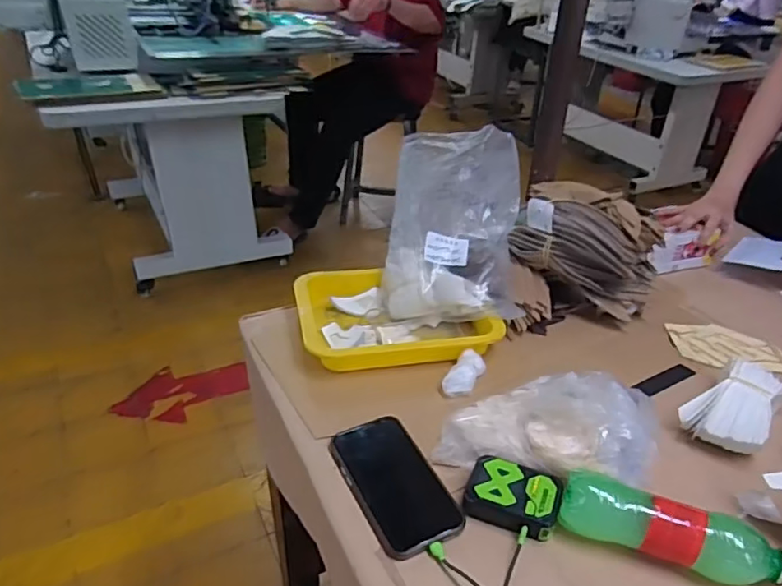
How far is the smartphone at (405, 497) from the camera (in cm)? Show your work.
Edges: (356, 426), (425, 550)
True size across the line of sight ≈ 14.3 cm
Apparent size = √((425 − 356)² + (550 − 426)²) = 142 px
Focal length ≈ 580 px
Depth = focal length × true size / apparent size = 580 × 14.3 / 142 = 58.4 cm
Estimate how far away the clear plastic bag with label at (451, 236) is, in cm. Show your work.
Edges: (454, 132), (452, 321)
True size across the line of sight ≈ 26.1 cm
Apparent size = √((454 − 452)² + (321 − 132)²) = 189 px
Depth = focal length × true size / apparent size = 580 × 26.1 / 189 = 80.1 cm
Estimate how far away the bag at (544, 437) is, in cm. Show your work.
Edges: (445, 421), (657, 445)
True size across the line of sight ≈ 23.3 cm
Apparent size = √((657 − 445)² + (445 − 421)²) = 213 px
Depth = focal length × true size / apparent size = 580 × 23.3 / 213 = 63.4 cm
